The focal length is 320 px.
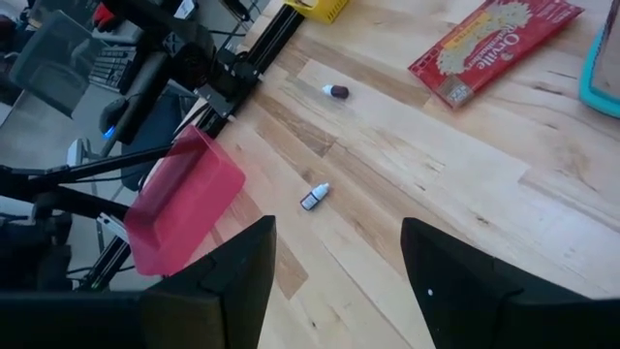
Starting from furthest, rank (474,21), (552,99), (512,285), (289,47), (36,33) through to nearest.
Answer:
(36,33) → (289,47) → (474,21) → (552,99) → (512,285)

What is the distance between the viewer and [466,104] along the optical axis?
0.385 meters

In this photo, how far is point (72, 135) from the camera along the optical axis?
340.4 cm

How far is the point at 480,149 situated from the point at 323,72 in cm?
31.3

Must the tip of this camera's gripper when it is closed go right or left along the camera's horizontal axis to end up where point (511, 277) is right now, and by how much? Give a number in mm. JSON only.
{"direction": "right", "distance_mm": 31}

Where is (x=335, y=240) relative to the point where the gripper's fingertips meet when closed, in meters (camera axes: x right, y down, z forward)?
(0.022, 0.067, 0.311)

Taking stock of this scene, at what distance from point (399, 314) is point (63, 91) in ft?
6.530

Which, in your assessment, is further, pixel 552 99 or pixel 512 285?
pixel 552 99

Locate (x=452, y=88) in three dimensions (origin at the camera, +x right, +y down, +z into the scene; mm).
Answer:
(174, -107, 386)

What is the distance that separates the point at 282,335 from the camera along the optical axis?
0.412m

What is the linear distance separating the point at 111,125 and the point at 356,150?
0.798 meters

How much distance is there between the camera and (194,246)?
580 millimetres

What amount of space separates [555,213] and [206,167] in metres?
0.577

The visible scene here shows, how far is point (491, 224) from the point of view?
32.0 cm

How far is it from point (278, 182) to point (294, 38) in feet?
1.086

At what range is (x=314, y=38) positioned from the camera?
62.2 centimetres

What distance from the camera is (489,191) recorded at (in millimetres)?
333

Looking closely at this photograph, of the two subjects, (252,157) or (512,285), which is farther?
(252,157)

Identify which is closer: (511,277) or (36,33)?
(511,277)

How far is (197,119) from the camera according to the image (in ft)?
2.416

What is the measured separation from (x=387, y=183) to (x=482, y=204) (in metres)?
0.114

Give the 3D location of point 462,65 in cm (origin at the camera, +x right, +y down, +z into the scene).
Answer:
(18.8, -13.7, 39.0)

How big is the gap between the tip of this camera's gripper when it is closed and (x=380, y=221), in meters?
0.296

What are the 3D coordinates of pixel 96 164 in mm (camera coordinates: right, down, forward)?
(-407, -23, 593)

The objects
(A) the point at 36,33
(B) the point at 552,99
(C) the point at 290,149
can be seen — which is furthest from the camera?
(A) the point at 36,33

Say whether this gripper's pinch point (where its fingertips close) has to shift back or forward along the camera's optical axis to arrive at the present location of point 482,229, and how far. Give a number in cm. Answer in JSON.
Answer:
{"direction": "forward", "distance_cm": 21.4}

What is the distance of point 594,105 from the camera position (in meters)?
0.291
